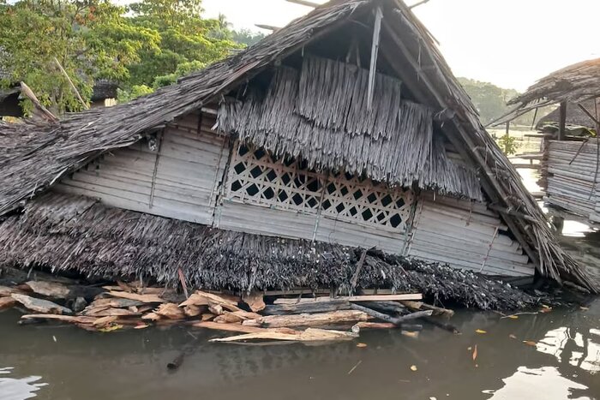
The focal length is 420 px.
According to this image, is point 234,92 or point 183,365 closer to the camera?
point 183,365

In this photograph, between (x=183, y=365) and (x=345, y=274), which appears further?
(x=345, y=274)

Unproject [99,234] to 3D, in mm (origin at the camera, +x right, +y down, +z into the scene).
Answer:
(-2987, 509, 6227)

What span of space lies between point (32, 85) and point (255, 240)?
9.75m

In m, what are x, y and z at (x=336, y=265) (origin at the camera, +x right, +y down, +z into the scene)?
(0.58, 1.04, 6.69)

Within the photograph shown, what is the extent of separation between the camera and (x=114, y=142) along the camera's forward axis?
6.08 metres

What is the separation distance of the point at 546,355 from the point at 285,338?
3797 mm

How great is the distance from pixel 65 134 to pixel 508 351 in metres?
8.39

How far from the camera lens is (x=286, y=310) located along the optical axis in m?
6.48

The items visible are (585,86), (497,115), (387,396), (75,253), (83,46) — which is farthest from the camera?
(497,115)

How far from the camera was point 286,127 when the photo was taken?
252 inches

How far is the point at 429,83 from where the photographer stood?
666 cm

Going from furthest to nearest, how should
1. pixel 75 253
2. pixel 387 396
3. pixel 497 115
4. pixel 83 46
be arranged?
pixel 497 115 → pixel 83 46 → pixel 75 253 → pixel 387 396

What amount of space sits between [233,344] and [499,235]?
201 inches

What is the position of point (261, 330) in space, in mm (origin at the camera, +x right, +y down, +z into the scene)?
(-560, 1870, 6016)

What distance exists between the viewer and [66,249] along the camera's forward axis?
238 inches

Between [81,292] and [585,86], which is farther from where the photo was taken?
[585,86]

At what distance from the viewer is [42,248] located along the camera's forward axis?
6.03 meters

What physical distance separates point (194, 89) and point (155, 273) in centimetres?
299

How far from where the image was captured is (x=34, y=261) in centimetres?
599

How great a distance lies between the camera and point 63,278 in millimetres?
6430

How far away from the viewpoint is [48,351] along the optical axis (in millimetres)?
5184

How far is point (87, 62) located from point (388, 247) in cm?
1279
